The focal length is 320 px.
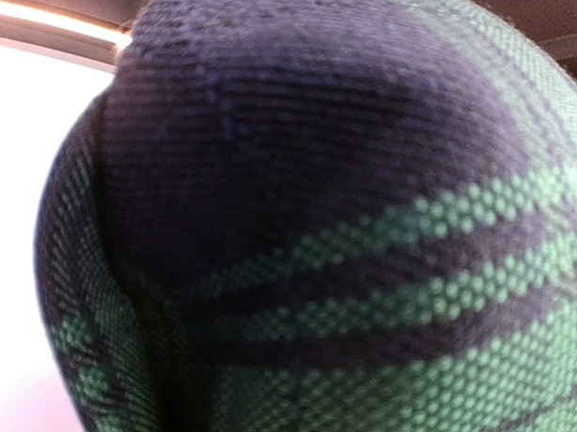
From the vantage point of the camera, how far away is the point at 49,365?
310 millimetres

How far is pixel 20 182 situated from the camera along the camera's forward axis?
1.058 feet

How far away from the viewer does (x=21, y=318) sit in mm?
294

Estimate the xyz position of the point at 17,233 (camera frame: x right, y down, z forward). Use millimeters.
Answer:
(-347, 23, 309)

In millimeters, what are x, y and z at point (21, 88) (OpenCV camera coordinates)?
(-382, -184, 322)

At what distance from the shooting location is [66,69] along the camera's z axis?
0.374 metres

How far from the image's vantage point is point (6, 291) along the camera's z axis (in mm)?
285

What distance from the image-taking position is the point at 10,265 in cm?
29.5

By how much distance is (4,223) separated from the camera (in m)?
0.297

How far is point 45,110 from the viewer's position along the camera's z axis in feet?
1.165

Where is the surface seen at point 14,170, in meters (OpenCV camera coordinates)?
(-0.368, -0.061, 0.319)

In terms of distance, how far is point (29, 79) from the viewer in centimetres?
33.0
